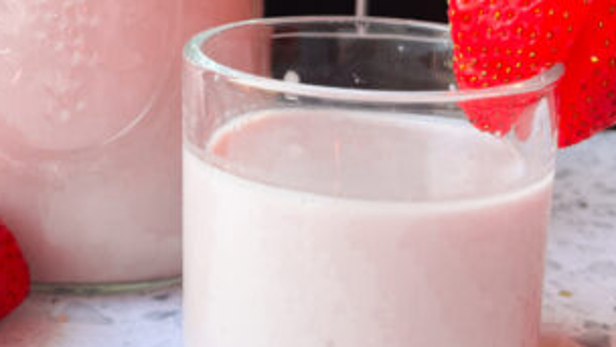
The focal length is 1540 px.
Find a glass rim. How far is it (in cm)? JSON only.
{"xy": [349, 92], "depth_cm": 29.1}
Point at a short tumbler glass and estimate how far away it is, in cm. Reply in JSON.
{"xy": [361, 242], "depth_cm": 29.6}
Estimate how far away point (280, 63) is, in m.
0.350
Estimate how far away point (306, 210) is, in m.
0.299
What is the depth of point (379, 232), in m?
0.295
